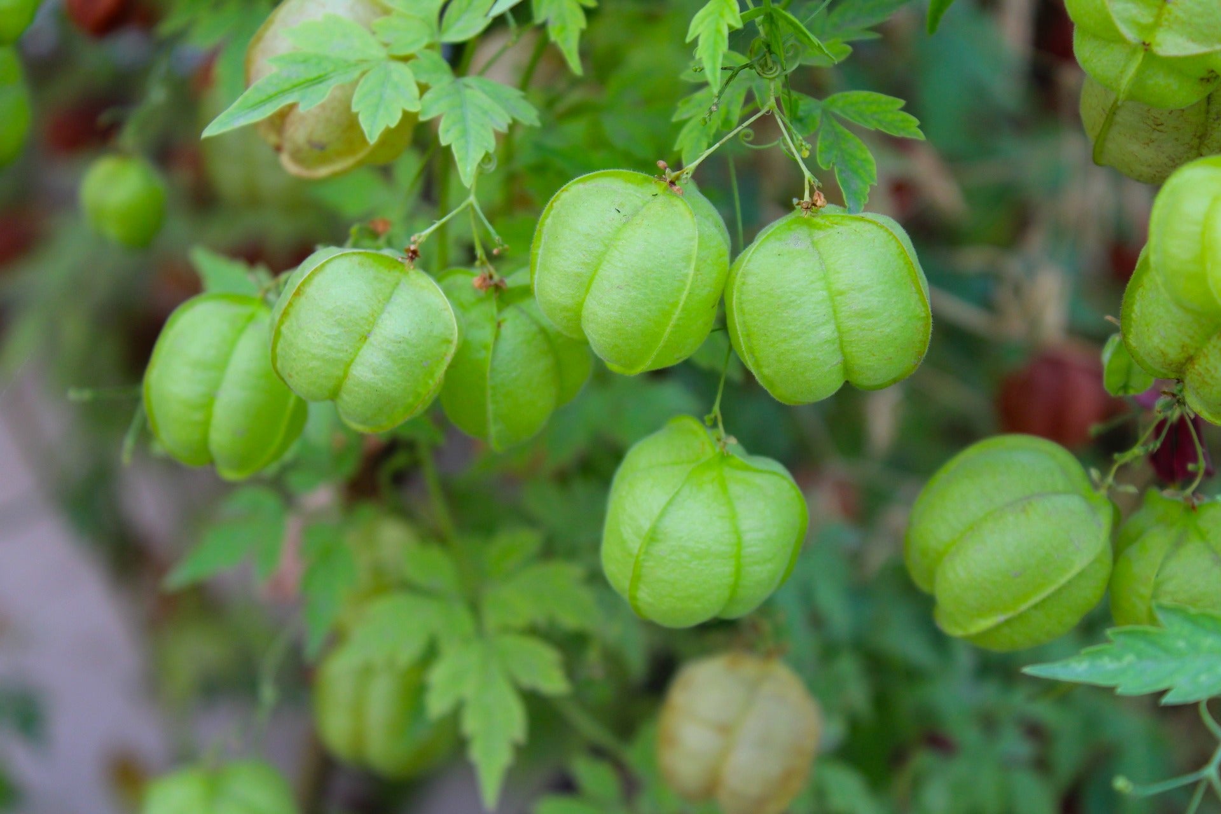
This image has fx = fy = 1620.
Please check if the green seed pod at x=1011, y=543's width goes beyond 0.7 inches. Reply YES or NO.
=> YES
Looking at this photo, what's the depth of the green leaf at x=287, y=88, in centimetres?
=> Approximately 22.9 centimetres
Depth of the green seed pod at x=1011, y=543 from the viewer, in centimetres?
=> Approximately 23.5 centimetres
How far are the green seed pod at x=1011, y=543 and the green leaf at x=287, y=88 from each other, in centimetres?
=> Approximately 12.2 centimetres
